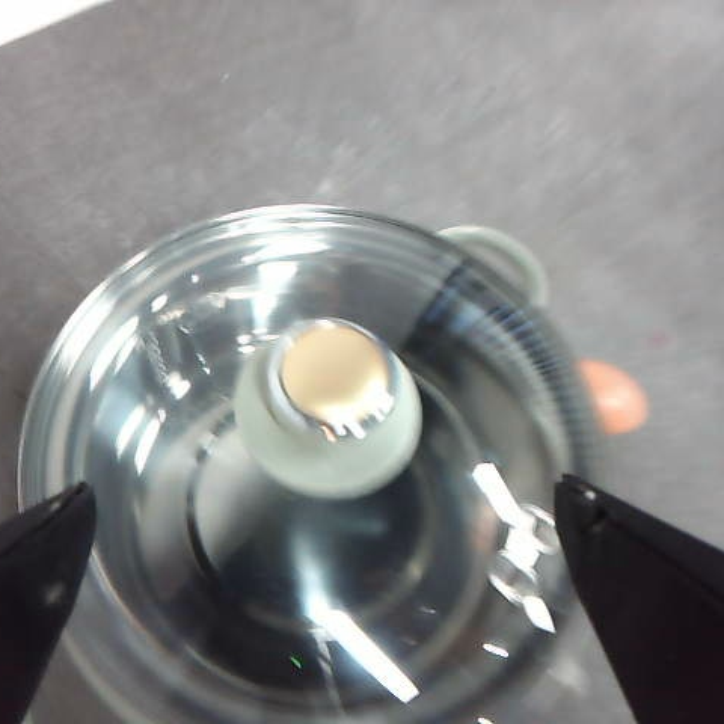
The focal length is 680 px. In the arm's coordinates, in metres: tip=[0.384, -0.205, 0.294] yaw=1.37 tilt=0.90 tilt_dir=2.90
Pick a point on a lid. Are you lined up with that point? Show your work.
Lid: pixel (323, 423)
Where the gripper would land if lowered straight down: (302, 677)
Error right in the picture: about 0.004 m
Error up in the picture: about 0.058 m
Picture right, in the arm's axes = (cos(yaw), sin(yaw)) = (cos(1.37), sin(1.37)) = (0.199, 0.980)
Picture up, in the arm's axes = (-sin(yaw), cos(yaw)) = (-0.980, 0.199)
Move = error right * picture right + error up * picture up = 0.004 * (0.199, 0.980) + 0.058 * (-0.980, 0.199) = (-0.056, 0.015) m
New position = tip + move = (0.384, -0.205) + (-0.056, 0.015) = (0.328, -0.190) m
Length of the move = sqrt((-0.056)^2 + 0.015^2) = 0.058 m
Lined up (within 0.02 m)? 0.058 >= 0.02, so no
